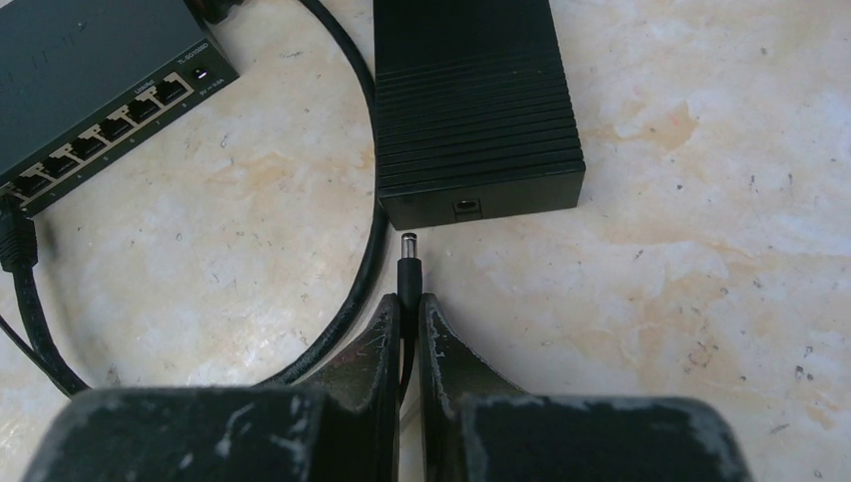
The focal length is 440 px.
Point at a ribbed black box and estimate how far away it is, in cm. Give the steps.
Position in the image: (480, 150)
Edge pixels: (377, 114), (572, 112)
Size in pixels = √((572 - 377)² + (114 - 112)²) = 195 px
Physical size ≈ 6.5 cm
Distance from the camera = focal length × physical size / size in pixels = 440 × 6.5 / 195 = 14.7 cm
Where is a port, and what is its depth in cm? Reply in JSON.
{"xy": [116, 128], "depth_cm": 19.2}
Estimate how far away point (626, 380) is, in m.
0.134
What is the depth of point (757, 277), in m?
0.137
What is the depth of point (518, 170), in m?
0.136
